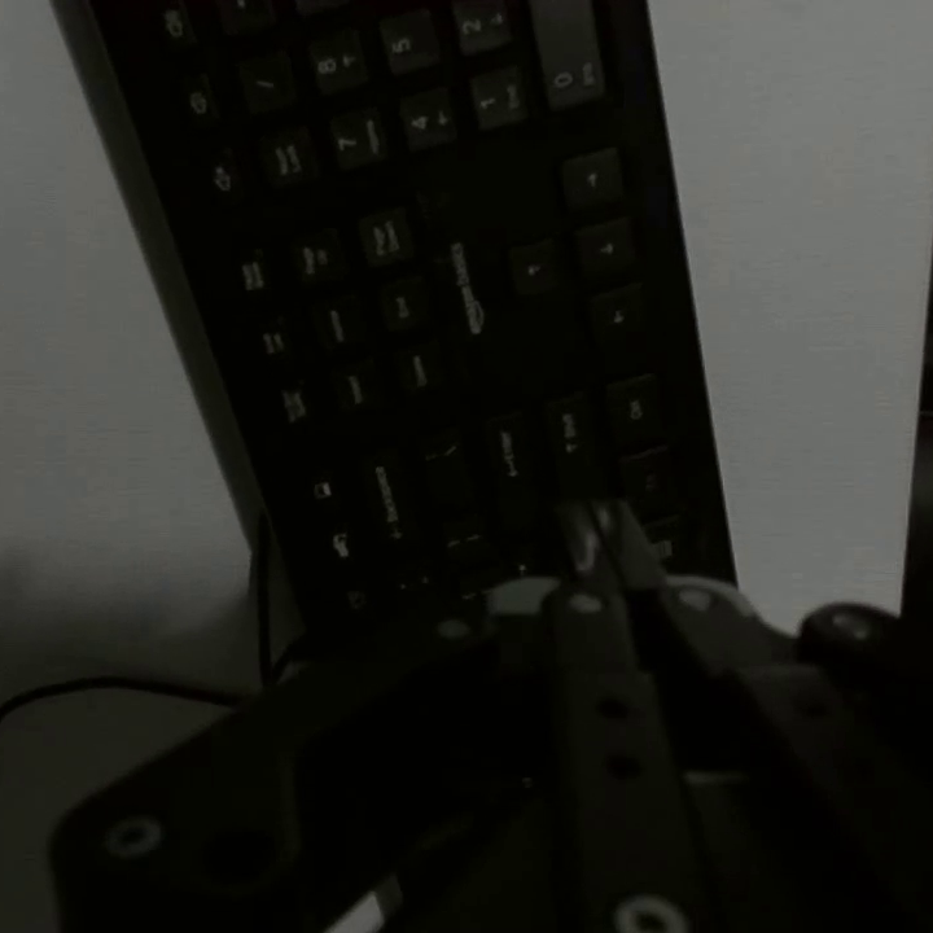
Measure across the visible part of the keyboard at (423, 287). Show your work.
True size ≈ 13.9 cm
Edge pixels: (197, 321), (684, 249)
Apparent size = √((684 − 197)² + (321 − 249)²) = 492 px
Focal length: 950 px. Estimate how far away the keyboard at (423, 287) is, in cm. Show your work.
Distance = focal length × true size ÷ apparent size = 950 × 13.9 ÷ 492 = 26.8 cm
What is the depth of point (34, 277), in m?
0.286
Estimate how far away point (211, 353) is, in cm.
29.4
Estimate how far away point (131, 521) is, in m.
0.316
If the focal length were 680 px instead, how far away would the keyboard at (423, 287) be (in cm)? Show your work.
Distance = focal length × true size ÷ apparent size = 680 × 13.9 ÷ 492 = 19.2 cm
